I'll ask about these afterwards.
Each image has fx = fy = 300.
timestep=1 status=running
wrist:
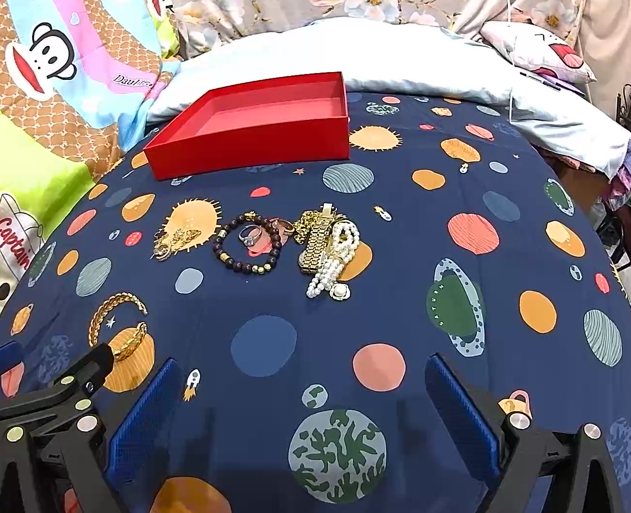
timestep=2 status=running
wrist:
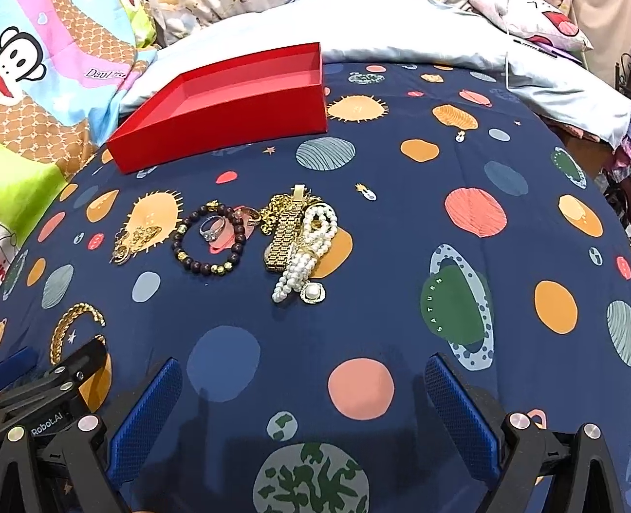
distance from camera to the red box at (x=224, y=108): 24.3 centimetres
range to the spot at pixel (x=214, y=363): 14.5 centimetres
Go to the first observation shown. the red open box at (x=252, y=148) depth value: 30.7 centimetres
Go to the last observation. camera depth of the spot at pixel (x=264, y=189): 22.8 centimetres
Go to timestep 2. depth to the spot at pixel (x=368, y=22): 58.4 centimetres
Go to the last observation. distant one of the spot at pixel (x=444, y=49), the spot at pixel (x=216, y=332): the spot at pixel (x=444, y=49)
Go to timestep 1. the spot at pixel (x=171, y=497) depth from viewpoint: 11.3 centimetres
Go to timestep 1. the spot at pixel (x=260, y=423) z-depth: 14.6 centimetres
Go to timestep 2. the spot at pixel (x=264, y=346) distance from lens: 14.9 centimetres
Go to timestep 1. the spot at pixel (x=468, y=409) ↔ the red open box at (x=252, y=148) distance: 30.6 centimetres
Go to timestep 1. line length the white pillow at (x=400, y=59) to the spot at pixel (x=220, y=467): 78.8 centimetres
